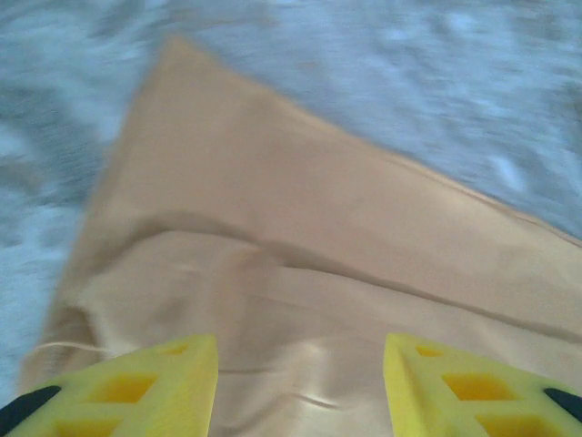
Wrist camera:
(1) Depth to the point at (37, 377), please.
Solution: about 182mm
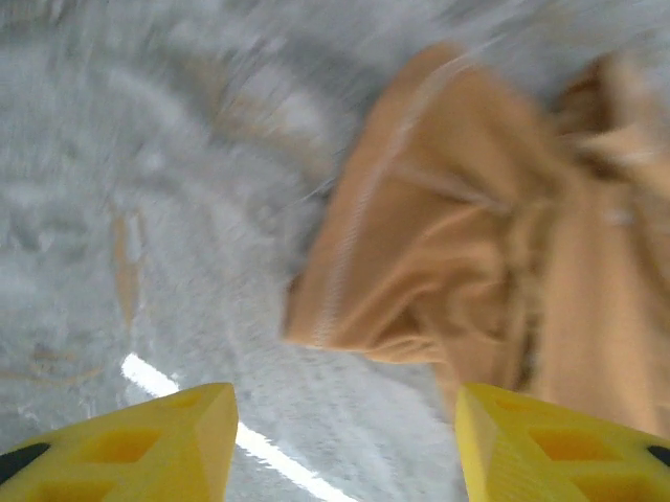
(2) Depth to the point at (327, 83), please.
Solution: about 173mm
